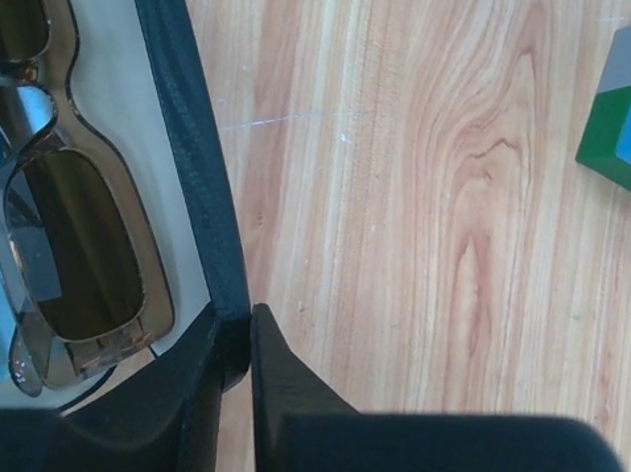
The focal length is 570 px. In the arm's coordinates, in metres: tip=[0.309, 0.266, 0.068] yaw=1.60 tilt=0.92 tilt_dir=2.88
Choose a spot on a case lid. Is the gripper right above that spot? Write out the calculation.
Case lid: at (188, 128)
Where the gripper would land: (192, 299)
Error right in the image ≈ -0.016 m
Error up in the image ≈ 0.046 m
Image right, in the arm's axes = (cos(yaw), sin(yaw)) = (cos(1.60), sin(1.60)) = (-0.029, 1.000)
Image up, in the arm's axes = (-sin(yaw), cos(yaw)) = (-1.000, -0.029)
Move = error right * image right + error up * image up = -0.016 * (-0.029, 1.000) + 0.046 * (-1.000, -0.029) = (-0.046, -0.017) m
Goal = tip + move = (0.309, 0.266) + (-0.046, -0.017) = (0.263, 0.249) m
Distance to move = sqrt((-0.046)^2 + (-0.017)^2) = 0.049 m
Lined up (within 0.02 m)? 0.049 >= 0.02, so no
